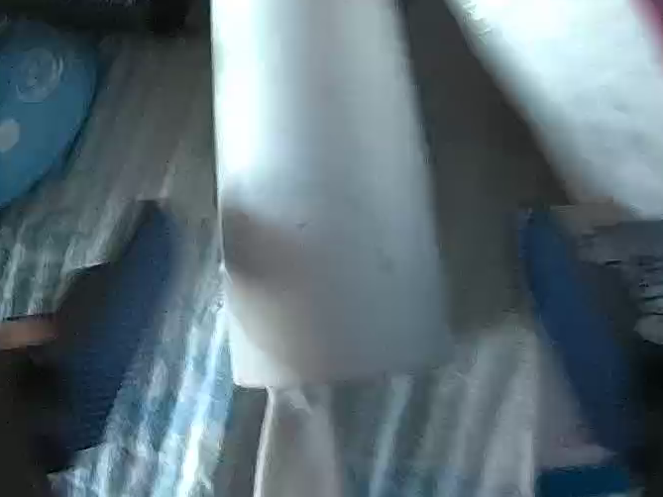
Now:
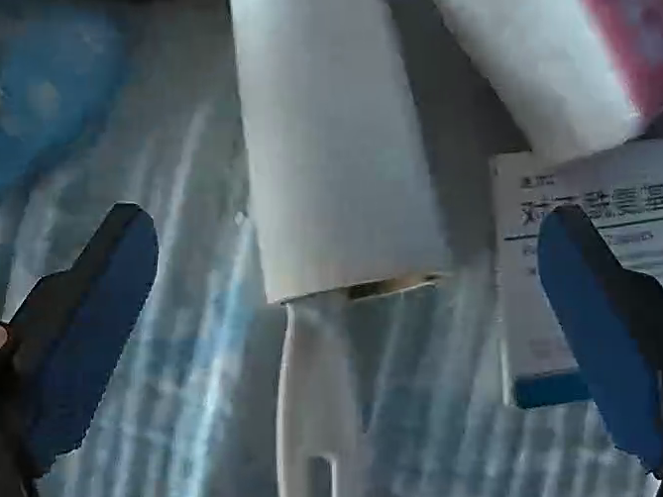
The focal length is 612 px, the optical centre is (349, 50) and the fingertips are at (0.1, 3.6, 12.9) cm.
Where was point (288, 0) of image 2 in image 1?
[283, 12]
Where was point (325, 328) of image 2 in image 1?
[310, 413]
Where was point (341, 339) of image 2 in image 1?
[328, 426]
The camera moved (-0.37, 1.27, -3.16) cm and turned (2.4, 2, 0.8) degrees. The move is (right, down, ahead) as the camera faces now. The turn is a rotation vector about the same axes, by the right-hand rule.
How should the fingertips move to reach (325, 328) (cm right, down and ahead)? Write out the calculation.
Match in image 1: (310, 413)
Lens distortion: too large to triangulate
Depth by eye: about 14.1 cm
Right of the camera: about -0.6 cm
Down from the camera: about 6.9 cm
From the fingertips = (right, down, depth) - fingertips = (-0.6, 6.9, 14.1) - (0.1, 3.6, 12.9) = (-0.7, 3.3, 1.2) cm
Between the fingers? no
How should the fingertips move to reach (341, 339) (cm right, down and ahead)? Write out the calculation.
Match in image 1: (328, 426)
Lens distortion: too large to triangulate
Depth by eye: about 14.1 cm
Right of the camera: about -0.2 cm
Down from the camera: about 7.2 cm
From the fingertips = (right, down, depth) - fingertips = (-0.2, 7.2, 14.1) - (0.1, 3.6, 12.9) = (-0.3, 3.6, 1.2) cm
Between the fingers? no
